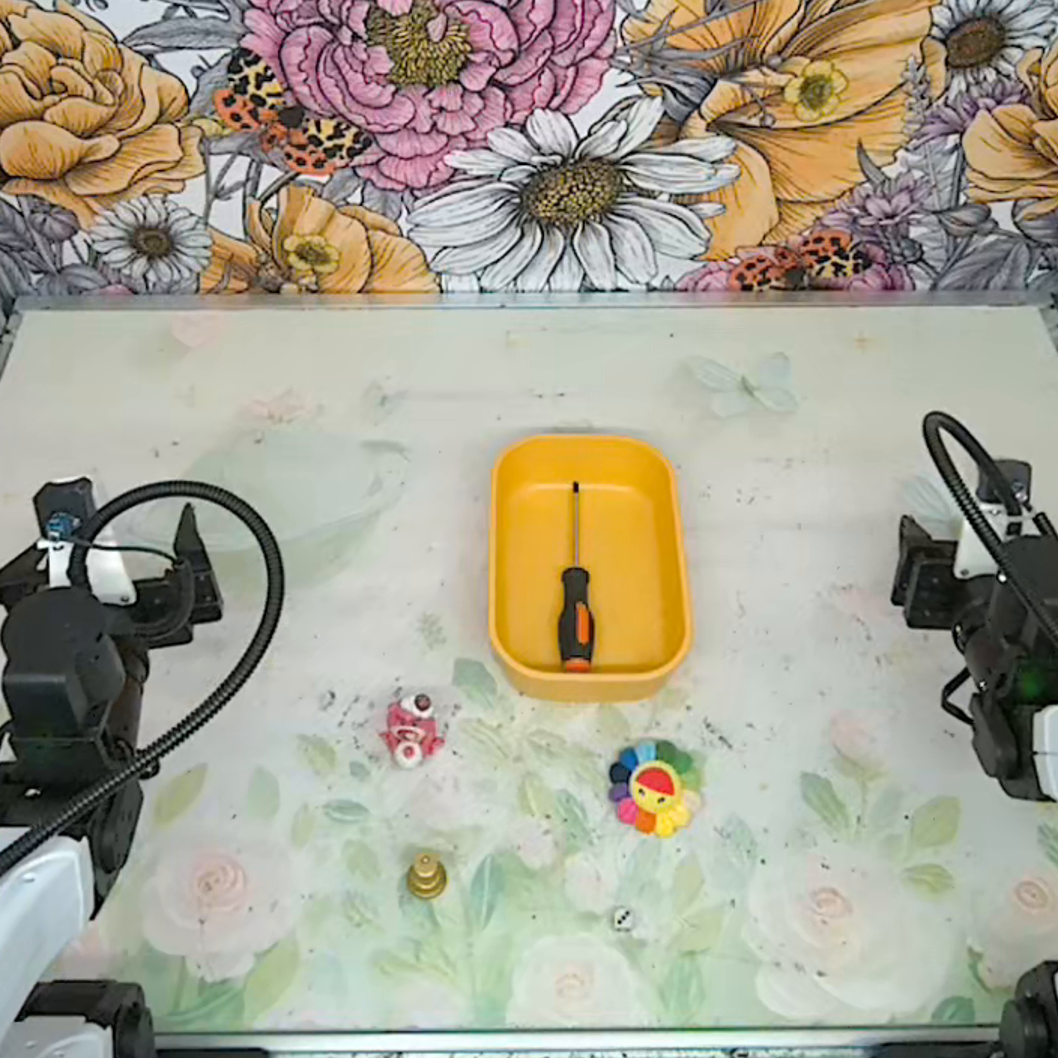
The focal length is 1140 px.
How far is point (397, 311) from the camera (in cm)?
124.4
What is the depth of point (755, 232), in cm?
120.2
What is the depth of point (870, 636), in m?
0.99
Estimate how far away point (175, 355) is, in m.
1.20
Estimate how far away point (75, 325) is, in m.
1.23
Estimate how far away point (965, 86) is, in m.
1.08
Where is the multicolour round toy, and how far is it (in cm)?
(654, 783), 88.1 cm
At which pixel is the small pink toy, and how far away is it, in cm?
(412, 735), 87.9 cm
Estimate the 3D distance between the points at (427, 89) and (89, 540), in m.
0.57
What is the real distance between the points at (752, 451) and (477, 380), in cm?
29.0
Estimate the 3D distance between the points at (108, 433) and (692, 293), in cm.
64.5
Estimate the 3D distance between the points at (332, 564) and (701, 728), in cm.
35.0
